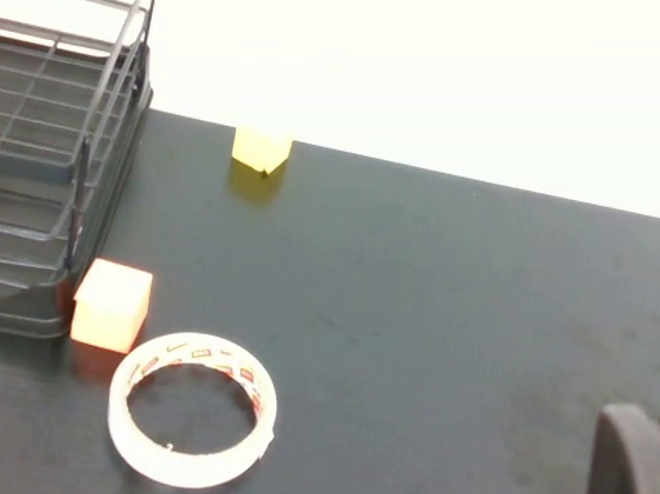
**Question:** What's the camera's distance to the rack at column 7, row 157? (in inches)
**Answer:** It's roughly 16.4 inches from the lens.

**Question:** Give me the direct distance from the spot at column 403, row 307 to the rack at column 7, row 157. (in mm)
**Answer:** The distance is about 306 millimeters.

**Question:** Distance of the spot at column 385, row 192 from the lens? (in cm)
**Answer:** Its depth is about 71.6 centimeters.

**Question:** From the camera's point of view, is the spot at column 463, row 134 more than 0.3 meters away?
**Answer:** yes

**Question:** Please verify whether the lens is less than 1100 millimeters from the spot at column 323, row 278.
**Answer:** yes

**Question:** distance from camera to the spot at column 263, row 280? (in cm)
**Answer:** 59.5 centimeters, roughly.

